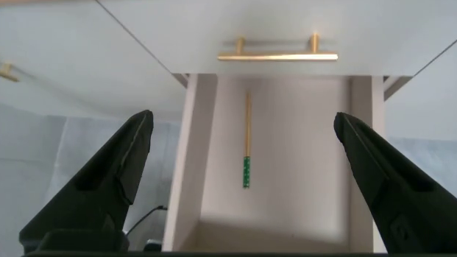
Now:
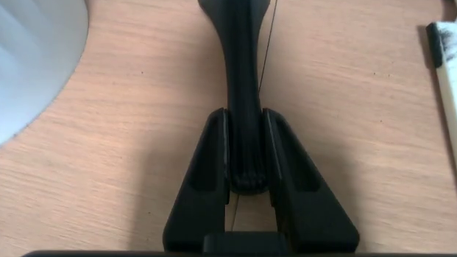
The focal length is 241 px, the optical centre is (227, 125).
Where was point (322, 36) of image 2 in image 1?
out of view
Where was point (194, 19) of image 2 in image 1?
out of view
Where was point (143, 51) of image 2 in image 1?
out of view
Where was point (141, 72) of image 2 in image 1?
out of view
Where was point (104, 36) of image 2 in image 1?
out of view
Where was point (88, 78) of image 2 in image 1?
out of view
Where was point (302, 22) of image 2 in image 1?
out of view
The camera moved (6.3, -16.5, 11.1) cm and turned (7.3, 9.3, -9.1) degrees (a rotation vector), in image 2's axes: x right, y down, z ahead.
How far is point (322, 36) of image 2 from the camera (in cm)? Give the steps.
Same point in image 1: out of view, so can't triangulate
Estimated depth ≈ 15.5 cm
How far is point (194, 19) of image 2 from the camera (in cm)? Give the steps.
Same point in image 1: out of view, so can't triangulate
Estimated depth ≈ 16.1 cm
